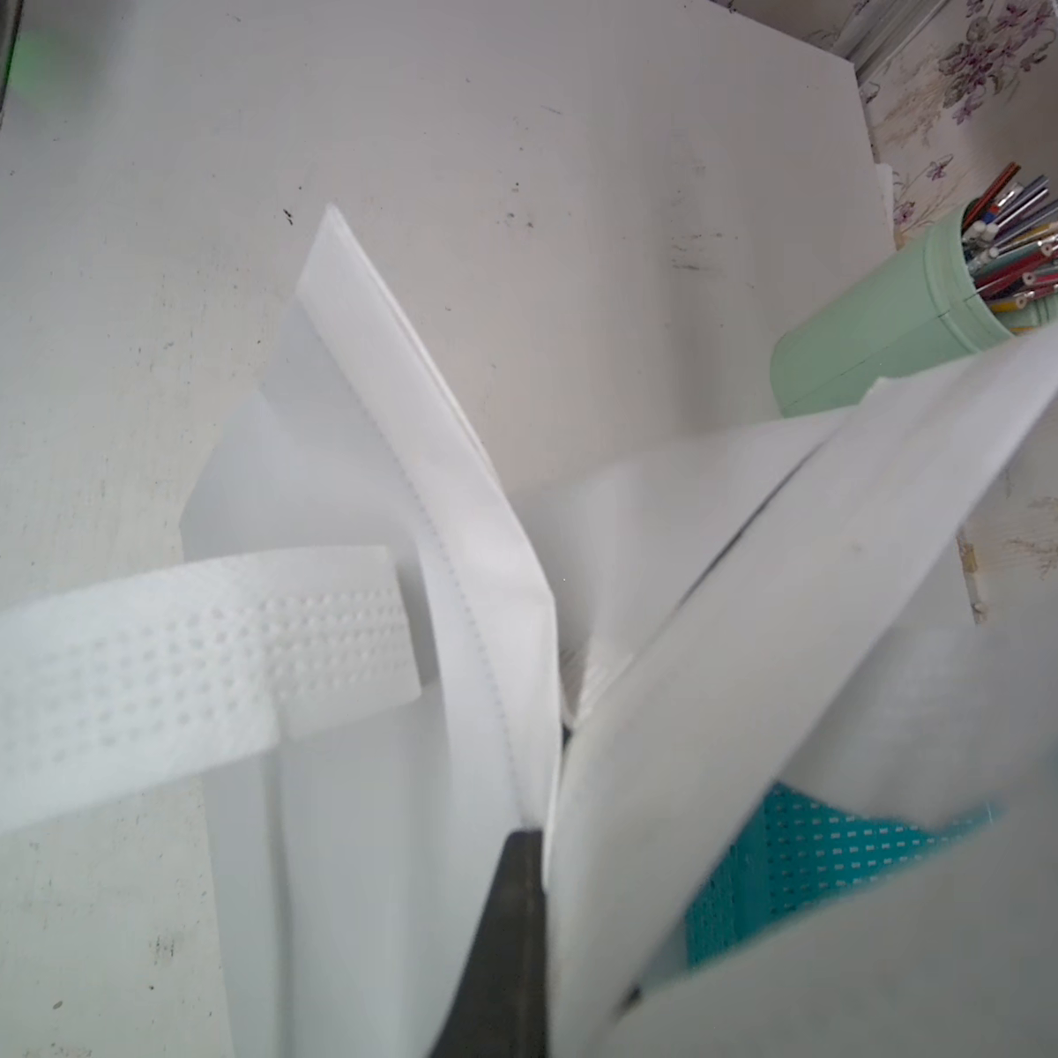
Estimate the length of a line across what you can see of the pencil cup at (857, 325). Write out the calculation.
Actual size ≈ 14.7 cm
Edges: (771, 361), (970, 280)
Size in pixels = √((970 - 771)² + (361 - 280)²) = 215 px
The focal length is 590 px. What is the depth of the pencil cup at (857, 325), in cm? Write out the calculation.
Depth = focal length · actual size / size in pixels = 590 · 14.7 / 215 = 40.3 cm
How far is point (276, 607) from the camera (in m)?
0.08
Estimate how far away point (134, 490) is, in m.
0.30
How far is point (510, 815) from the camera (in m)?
0.09
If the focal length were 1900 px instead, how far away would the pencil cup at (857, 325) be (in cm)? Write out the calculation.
Depth = focal length · actual size / size in pixels = 1900 · 14.7 / 215 = 129.9 cm
